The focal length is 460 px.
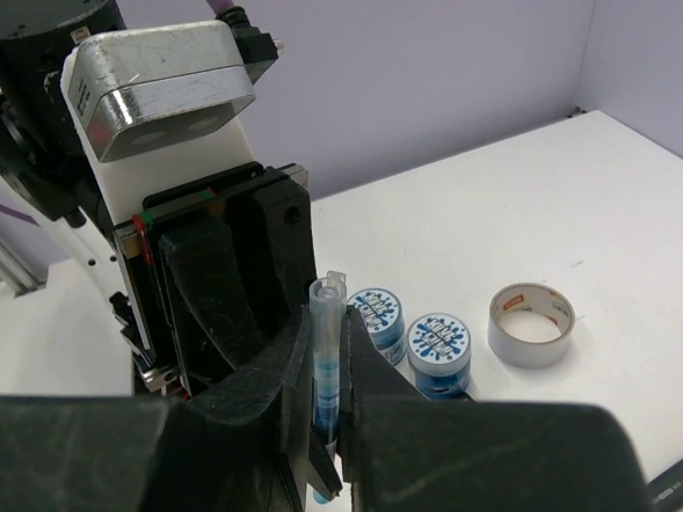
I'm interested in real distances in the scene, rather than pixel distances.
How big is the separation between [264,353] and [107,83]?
0.07m

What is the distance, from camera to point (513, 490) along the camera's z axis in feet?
0.10

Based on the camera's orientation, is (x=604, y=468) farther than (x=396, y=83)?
No

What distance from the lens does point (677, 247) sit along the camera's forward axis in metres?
0.56

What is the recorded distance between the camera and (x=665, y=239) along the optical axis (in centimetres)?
57.2

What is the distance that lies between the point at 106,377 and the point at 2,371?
159mm

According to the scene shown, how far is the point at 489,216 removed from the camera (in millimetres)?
659

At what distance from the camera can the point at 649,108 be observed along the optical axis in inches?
27.54

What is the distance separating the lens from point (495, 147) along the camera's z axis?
777mm

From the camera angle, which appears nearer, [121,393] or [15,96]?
[15,96]

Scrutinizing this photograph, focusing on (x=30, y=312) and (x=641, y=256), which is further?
(x=30, y=312)

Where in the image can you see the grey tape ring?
[530,323]

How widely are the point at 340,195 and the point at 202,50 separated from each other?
2.080 feet

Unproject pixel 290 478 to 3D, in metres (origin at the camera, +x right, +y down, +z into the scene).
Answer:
(-0.008, 0.034, 0.069)

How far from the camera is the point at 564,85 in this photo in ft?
2.71

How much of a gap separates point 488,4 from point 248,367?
75.9 centimetres

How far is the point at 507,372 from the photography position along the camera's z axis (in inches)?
18.99

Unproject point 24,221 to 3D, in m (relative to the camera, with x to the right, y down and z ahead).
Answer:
(-0.473, -0.051, 0.677)
